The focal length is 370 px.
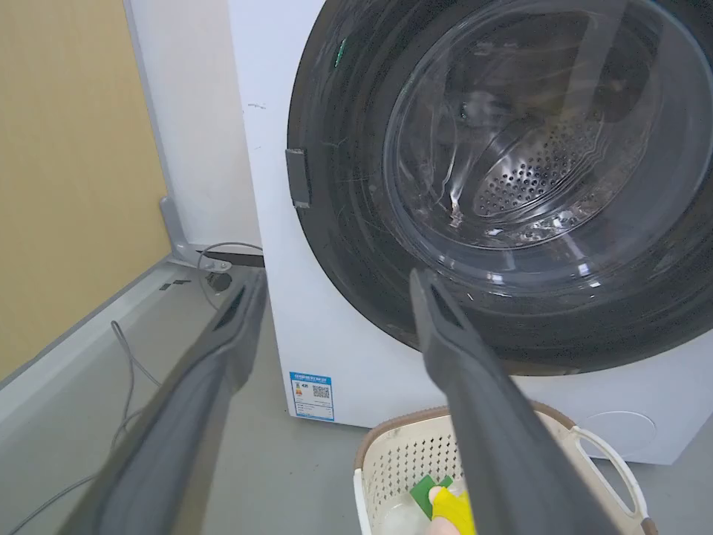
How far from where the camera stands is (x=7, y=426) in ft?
2.207

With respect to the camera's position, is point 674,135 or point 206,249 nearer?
point 674,135

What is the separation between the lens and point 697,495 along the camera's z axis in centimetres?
53.9

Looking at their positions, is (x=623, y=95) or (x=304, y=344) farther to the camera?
(x=304, y=344)

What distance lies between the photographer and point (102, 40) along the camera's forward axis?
752 millimetres

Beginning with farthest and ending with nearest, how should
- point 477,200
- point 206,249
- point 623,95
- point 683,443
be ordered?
1. point 206,249
2. point 683,443
3. point 477,200
4. point 623,95

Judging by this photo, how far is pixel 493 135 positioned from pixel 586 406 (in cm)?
40.0

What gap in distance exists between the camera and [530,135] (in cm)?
39.4

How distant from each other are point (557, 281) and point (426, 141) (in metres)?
0.228

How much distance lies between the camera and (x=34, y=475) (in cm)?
59.0

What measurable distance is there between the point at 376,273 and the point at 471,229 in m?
0.134

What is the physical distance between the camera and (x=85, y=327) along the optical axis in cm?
85.3

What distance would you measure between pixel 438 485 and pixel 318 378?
0.230m

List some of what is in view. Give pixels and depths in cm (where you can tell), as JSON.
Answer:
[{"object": "glass bowl", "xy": [542, 134]}, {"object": "drum", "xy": [527, 185], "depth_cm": 42.2}]

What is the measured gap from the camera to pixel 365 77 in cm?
33.0

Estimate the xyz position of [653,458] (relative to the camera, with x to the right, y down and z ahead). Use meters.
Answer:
(0.455, 0.294, 0.552)

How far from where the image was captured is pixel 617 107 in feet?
1.177

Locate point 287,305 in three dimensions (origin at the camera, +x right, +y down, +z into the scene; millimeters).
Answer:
(-99, 54, 514)
